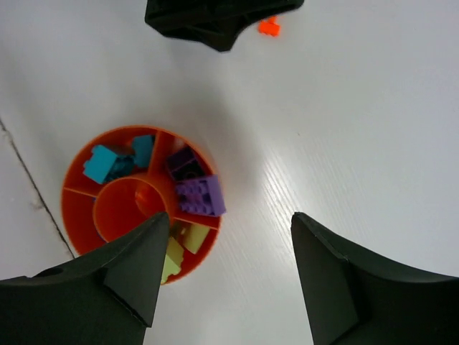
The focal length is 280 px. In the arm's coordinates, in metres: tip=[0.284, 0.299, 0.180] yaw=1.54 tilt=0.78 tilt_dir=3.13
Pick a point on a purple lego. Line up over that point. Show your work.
Purple lego: pixel (199, 195)
Spot straight below the gripper: (234, 181)
Gap right in the picture ~ -0.027 m
Gap up in the picture ~ -0.002 m
Picture right, in the arm's axes = (cos(yaw), sin(yaw)) = (cos(1.54), sin(1.54)) = (0.031, 1.000)
Picture up, in the arm's axes = (-sin(yaw), cos(yaw)) = (-1.000, 0.031)
Move = gap right * picture right + gap up * picture up = -0.027 * (0.031, 1.000) + (-0.002) * (-1.000, 0.031) = (0.001, -0.027) m
Target = tip + move = (0.284, 0.299) + (0.001, -0.027) = (0.285, 0.272) m
Length of the move = sqrt(0.001**2 + (-0.027)**2) = 0.027 m
Lined up to begin with (within 0.02 m)? 0.027 >= 0.02, so no
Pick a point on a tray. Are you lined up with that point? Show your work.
Tray: pixel (77, 215)
Spot straight below the gripper: (234, 181)
Gap right in the picture ~ -0.151 m
Gap up in the picture ~ -0.026 m
Picture right, in the arm's axes = (cos(yaw), sin(yaw)) = (cos(1.54), sin(1.54)) = (0.031, 1.000)
Picture up, in the arm's axes = (-sin(yaw), cos(yaw)) = (-1.000, 0.031)
Move = gap right * picture right + gap up * picture up = -0.151 * (0.031, 1.000) + (-0.026) * (-1.000, 0.031) = (0.021, -0.152) m
Target = tip + move = (0.284, 0.299) + (0.021, -0.152) = (0.305, 0.147) m
Length of the move = sqrt(0.021**2 + (-0.152)**2) = 0.153 m
Lined up (within 0.02 m)? 0.153 >= 0.02, so no
